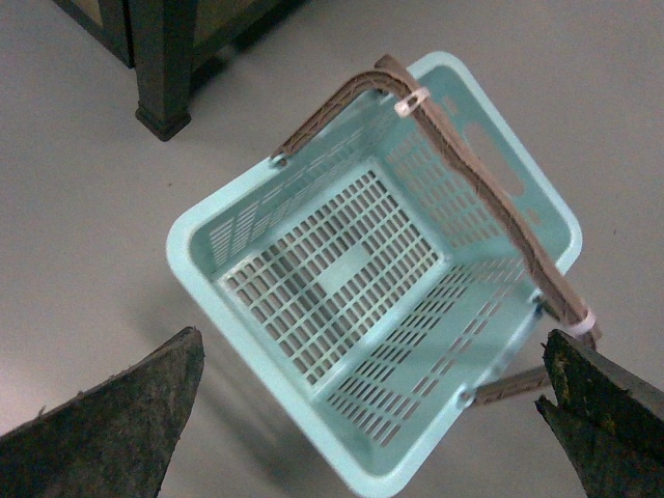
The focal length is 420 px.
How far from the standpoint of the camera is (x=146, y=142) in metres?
0.502

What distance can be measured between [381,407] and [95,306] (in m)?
0.329

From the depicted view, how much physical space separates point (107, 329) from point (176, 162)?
0.693ft

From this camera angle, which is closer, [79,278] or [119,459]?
[119,459]

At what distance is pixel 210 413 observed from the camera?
0.472 m

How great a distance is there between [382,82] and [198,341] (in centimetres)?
24.1

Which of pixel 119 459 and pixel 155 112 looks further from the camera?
pixel 155 112

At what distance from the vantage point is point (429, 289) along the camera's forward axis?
60.0cm

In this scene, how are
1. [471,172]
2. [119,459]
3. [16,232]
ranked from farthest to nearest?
[16,232], [471,172], [119,459]

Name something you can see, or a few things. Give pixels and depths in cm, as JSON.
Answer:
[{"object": "basket", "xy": [191, 260], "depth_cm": 31.2}]

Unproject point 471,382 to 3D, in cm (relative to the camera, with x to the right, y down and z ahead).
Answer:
(12.5, 11.4, 36.8)

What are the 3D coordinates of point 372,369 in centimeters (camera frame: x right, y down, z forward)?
(5.0, 13.9, 50.1)

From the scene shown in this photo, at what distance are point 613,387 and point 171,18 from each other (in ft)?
1.304

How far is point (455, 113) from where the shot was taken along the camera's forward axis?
1.571ft

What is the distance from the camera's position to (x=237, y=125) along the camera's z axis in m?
0.539

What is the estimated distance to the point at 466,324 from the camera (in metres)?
0.461

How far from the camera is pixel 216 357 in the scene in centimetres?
48.4

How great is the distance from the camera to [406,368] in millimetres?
456
